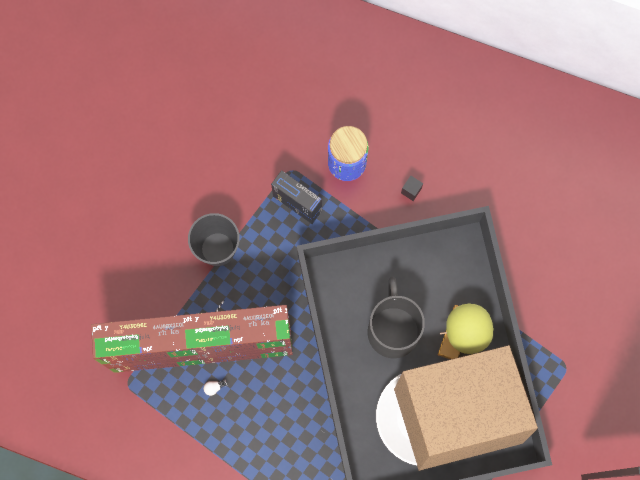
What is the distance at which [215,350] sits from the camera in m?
1.88

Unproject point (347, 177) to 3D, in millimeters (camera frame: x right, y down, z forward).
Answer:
(43, -98, 2060)

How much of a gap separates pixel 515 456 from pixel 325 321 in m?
0.36

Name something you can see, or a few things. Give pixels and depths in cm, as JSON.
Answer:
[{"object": "mug", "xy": [395, 324], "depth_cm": 203.5}, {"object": "jar", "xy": [347, 153], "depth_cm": 197.9}]

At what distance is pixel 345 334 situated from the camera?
2036mm

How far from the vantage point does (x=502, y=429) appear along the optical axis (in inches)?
73.90

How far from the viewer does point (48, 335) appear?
80.29 inches

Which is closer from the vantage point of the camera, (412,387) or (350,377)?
(412,387)

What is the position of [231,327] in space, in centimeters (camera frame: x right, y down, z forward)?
(-12.5, 12.3, 184.4)

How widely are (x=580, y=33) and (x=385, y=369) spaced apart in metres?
0.59

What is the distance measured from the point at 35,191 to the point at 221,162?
0.30 m

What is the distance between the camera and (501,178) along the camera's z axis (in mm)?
2089

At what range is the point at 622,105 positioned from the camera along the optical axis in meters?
2.11

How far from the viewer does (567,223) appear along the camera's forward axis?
2074mm

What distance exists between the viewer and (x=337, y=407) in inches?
79.24

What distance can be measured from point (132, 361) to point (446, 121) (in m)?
0.63

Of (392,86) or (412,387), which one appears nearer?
(412,387)
